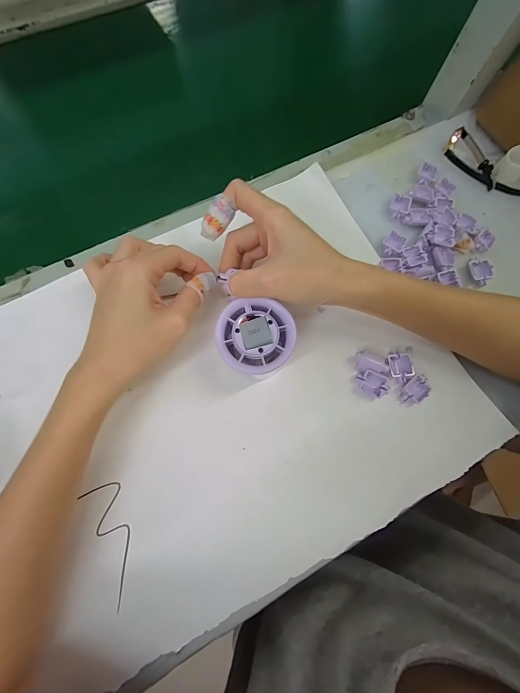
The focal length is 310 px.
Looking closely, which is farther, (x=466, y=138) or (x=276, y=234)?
(x=466, y=138)

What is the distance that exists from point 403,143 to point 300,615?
18.17 inches

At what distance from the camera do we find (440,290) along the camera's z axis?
225mm

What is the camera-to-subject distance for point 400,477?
0.807ft

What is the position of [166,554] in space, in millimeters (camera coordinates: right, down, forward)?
(-72, 160, 237)

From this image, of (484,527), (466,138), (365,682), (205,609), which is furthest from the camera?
(466,138)

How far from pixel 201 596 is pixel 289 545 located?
7.4 centimetres

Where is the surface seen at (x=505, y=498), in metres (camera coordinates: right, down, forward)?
(0.572, 0.353, 0.715)

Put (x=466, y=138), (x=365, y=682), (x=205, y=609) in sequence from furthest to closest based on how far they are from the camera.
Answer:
(x=466, y=138), (x=205, y=609), (x=365, y=682)

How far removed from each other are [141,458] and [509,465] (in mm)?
808

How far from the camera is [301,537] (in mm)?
241

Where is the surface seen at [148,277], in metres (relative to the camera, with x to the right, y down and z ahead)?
(-0.072, -0.045, 0.201)

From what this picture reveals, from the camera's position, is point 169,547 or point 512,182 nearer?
point 169,547

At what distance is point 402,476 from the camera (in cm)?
24.6

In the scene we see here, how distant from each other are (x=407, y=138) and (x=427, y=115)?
0.148 ft

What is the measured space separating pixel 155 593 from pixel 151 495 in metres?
0.067

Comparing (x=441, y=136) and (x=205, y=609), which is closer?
(x=205, y=609)

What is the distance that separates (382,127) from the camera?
0.356 meters

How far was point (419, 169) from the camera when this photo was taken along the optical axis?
322 millimetres

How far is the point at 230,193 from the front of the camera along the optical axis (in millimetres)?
217

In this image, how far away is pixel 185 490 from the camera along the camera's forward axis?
0.252 m

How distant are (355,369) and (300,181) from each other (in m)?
0.198

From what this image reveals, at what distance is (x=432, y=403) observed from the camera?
26.7 cm
